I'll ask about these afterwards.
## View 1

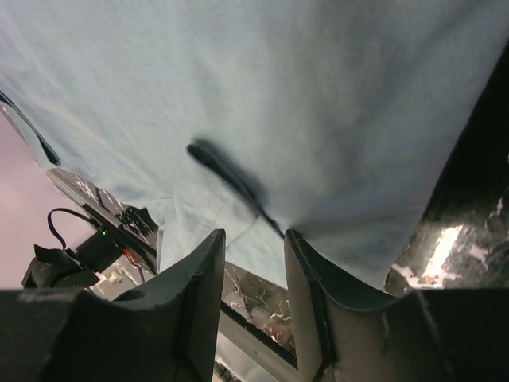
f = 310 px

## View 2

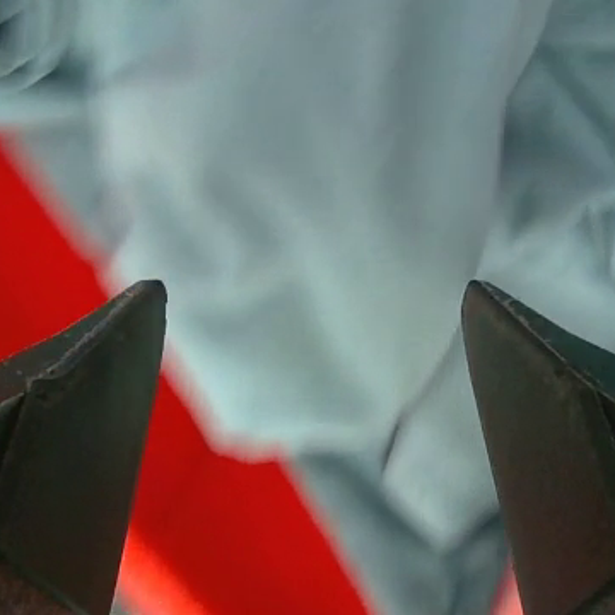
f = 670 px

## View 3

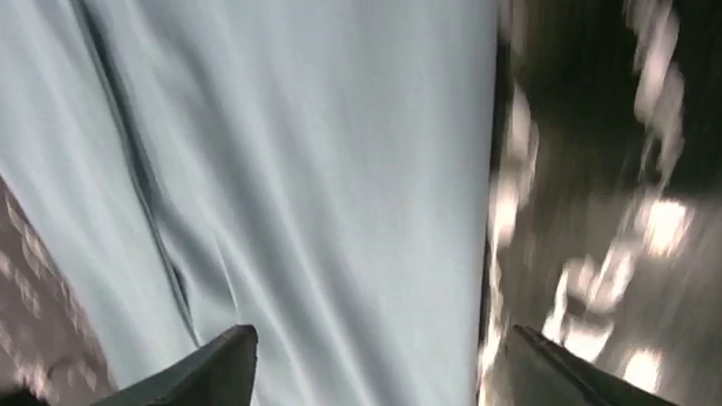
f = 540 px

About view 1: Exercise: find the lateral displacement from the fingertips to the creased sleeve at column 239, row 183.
Estimate: 0.7 centimetres to the left.

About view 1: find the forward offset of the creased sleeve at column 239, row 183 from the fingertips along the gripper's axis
Roughly 2.3 centimetres ahead of the tips.

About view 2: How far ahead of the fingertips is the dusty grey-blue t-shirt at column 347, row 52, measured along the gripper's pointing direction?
I'd say 5.6 centimetres.

